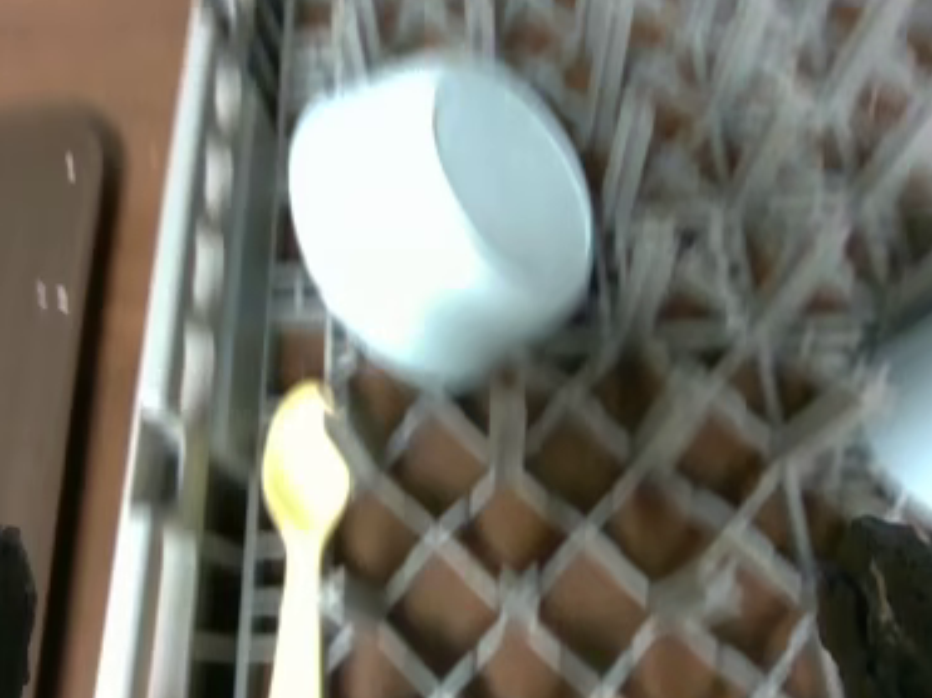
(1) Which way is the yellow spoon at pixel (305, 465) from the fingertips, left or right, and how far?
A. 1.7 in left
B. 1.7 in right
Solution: A
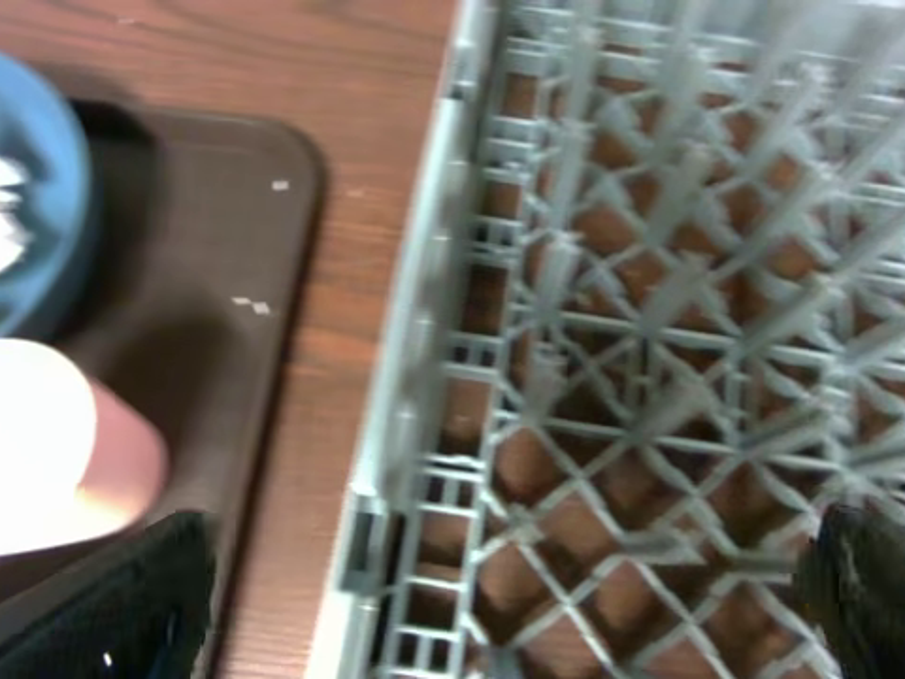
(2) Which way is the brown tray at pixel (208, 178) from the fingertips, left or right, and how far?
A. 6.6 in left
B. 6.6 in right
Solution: A
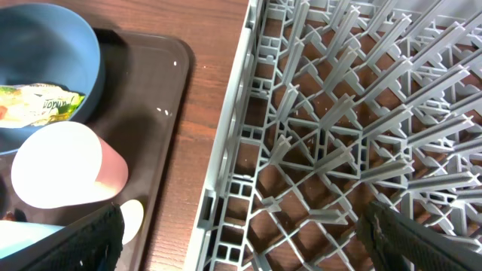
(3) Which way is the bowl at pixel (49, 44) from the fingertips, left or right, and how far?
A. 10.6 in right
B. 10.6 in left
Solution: B
